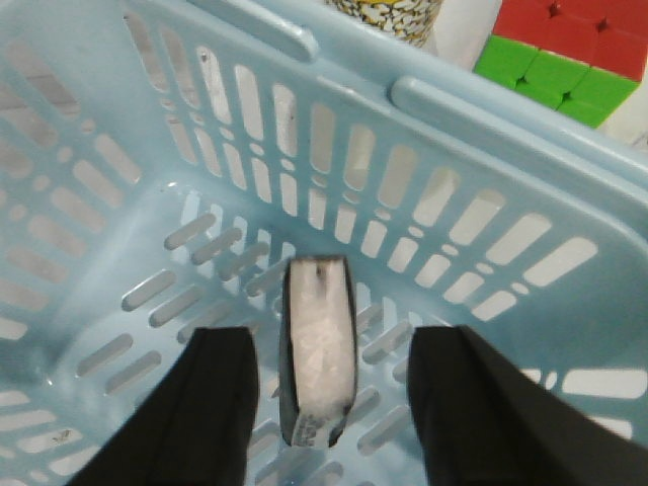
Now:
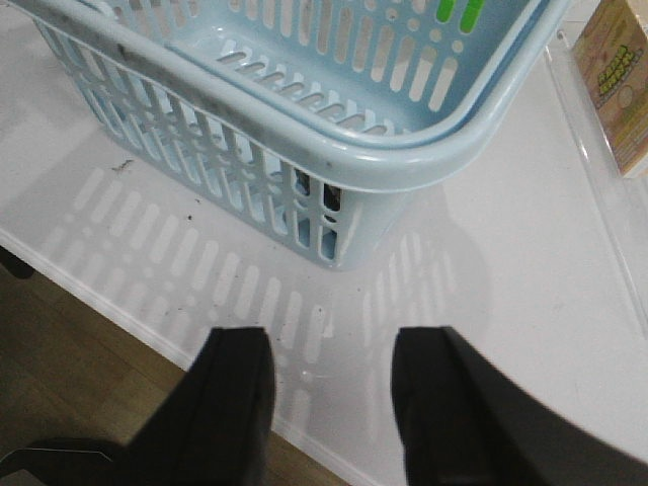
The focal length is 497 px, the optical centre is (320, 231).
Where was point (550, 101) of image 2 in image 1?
hidden
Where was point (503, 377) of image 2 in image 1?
on the gripper
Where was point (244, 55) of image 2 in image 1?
[213, 218]
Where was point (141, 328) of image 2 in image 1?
out of view
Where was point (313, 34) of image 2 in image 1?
[303, 211]
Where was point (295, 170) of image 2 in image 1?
out of view
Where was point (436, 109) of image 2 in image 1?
[483, 317]
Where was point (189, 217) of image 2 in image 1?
out of view
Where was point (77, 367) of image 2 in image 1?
hidden
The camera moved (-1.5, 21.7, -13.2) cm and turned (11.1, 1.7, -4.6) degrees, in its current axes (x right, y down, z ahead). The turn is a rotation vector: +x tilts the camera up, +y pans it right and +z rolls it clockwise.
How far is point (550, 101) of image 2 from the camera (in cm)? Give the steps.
Same point in image 1: hidden, so can't triangulate
Depth ≈ 47.6 cm
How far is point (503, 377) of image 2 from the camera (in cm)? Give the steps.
Same point in image 1: it moves with the camera, so can't triangulate
Depth ≈ 8.7 cm
